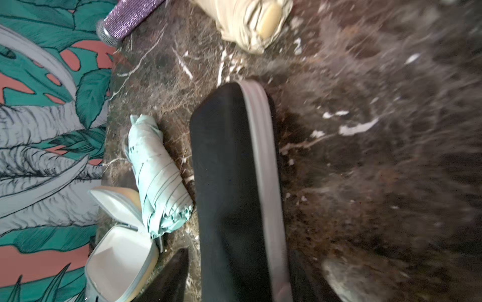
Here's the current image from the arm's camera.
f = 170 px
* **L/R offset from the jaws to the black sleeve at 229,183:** Left 0.3 in.
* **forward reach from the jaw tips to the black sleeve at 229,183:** 1.0 in.
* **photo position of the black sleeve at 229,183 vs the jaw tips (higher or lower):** Higher.
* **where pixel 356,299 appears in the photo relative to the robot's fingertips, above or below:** Below.
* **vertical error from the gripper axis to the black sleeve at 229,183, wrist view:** Up 1.0 in.
